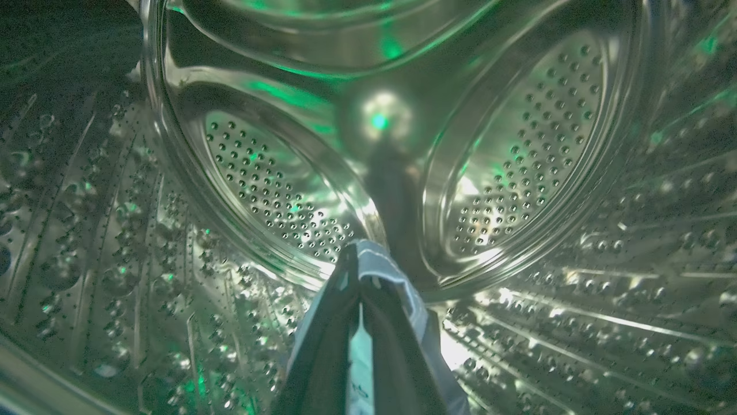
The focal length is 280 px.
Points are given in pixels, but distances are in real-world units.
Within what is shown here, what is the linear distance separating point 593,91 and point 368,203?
0.248m

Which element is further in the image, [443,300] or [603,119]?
[443,300]

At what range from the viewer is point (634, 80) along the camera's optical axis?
0.759 feet

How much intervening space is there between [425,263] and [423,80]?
220 millimetres

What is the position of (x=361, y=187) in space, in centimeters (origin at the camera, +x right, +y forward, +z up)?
(-0.5, 33.3, 1.5)

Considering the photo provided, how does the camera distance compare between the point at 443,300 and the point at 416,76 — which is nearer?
the point at 416,76

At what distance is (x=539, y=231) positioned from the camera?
0.325m

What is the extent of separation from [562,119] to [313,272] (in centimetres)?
33.3

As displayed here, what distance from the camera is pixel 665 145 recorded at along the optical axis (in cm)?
21.6

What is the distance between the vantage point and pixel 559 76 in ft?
0.864

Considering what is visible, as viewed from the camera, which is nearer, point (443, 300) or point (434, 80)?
point (434, 80)

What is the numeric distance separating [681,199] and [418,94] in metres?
0.227

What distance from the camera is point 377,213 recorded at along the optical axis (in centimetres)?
34.5

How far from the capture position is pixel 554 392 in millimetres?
235

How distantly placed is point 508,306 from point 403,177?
19.1 centimetres

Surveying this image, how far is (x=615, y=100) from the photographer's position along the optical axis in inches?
9.71

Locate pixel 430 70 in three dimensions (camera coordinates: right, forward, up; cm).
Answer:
(6.1, 27.0, 12.3)

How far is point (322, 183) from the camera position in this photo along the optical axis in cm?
33.8

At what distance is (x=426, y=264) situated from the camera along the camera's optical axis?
37.0 centimetres

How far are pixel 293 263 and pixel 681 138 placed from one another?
398 mm

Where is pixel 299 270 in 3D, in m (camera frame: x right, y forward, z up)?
(-0.088, 0.374, -0.093)
